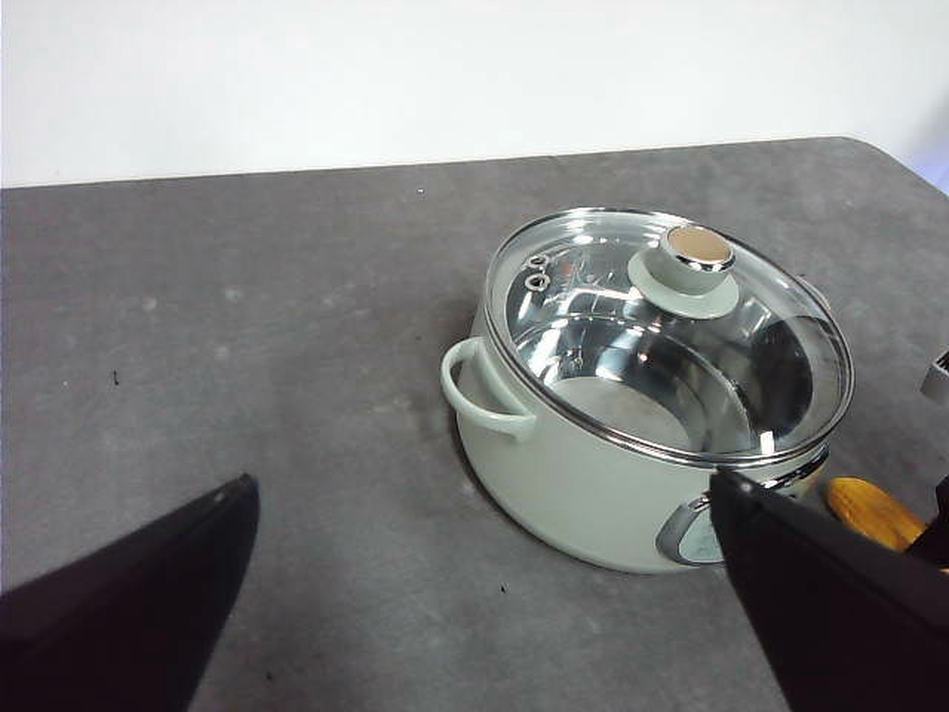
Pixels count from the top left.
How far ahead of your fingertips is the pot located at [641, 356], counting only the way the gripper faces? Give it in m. 0.387 m
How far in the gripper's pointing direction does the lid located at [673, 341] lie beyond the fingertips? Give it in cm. 37.7 cm
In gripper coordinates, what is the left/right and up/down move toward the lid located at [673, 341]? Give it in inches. 5.7 in to the right, then 3.9 in down
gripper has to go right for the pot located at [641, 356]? yes
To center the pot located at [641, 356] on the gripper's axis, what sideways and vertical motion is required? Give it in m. 0.124 m to the right, then 0.116 m down
